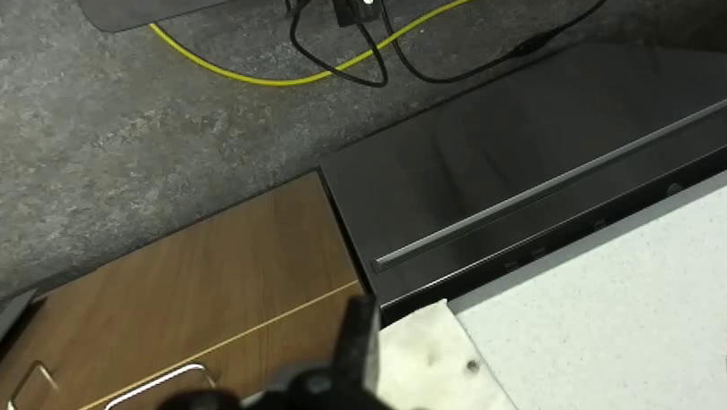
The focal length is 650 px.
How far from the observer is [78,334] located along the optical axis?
1.01m

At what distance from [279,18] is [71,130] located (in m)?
0.47

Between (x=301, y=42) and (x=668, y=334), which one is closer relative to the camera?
(x=668, y=334)

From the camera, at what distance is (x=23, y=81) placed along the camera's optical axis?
1322 mm

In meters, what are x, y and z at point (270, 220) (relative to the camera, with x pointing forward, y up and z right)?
(1.137, -0.027, -0.156)

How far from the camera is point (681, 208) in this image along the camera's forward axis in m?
0.58

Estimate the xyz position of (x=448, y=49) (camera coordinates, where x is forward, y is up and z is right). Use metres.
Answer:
(1.375, 0.325, 0.179)

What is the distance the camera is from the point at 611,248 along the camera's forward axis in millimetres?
577

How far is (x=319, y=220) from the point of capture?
1.02 metres

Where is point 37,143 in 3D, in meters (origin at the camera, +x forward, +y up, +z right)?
(1.355, 0.119, -0.635)

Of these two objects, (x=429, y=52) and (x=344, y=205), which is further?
(x=429, y=52)

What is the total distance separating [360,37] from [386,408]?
131.5cm

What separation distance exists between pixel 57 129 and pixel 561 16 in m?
1.05

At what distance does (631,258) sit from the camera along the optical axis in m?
0.58

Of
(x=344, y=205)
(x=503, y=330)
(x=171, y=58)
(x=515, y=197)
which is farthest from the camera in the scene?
(x=171, y=58)

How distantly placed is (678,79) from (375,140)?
0.56 metres

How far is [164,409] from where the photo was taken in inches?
4.36

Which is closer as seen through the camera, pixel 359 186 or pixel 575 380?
pixel 575 380

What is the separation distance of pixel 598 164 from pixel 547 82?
47.8cm

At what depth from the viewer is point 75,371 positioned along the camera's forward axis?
2.903 ft

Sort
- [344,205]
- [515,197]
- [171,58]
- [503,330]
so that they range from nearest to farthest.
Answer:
[503,330]
[515,197]
[344,205]
[171,58]

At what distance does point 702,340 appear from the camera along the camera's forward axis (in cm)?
61.4

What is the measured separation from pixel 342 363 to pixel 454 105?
1.18 metres
